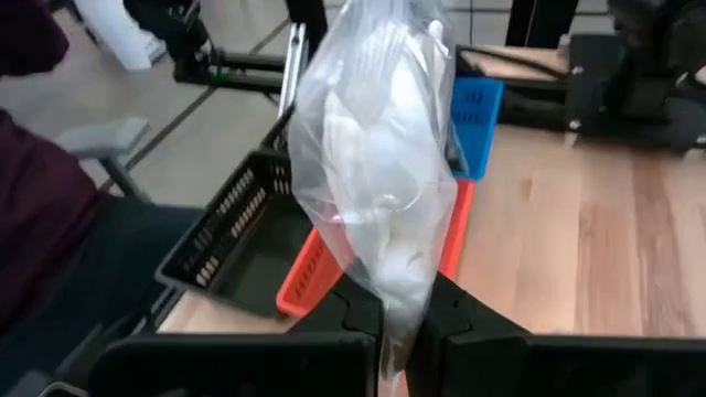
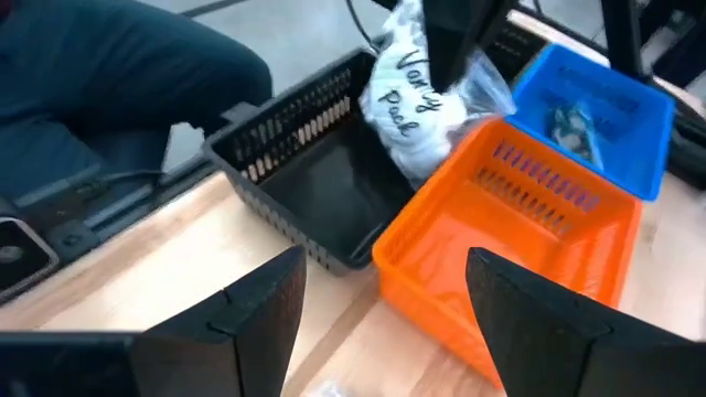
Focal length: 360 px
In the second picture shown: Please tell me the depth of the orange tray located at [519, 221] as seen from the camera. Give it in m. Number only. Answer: 0.266
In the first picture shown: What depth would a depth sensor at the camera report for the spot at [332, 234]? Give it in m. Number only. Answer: 0.088
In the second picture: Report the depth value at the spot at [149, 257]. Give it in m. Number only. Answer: 0.205
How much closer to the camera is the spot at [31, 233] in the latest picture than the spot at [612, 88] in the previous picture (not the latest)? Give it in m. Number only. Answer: 0.189
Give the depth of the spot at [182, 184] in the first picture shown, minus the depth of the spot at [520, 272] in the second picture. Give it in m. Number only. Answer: 1.479
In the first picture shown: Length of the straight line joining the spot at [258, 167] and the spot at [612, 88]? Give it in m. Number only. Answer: 0.372
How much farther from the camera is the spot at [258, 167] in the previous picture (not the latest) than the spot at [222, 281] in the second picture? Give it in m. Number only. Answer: 0.168
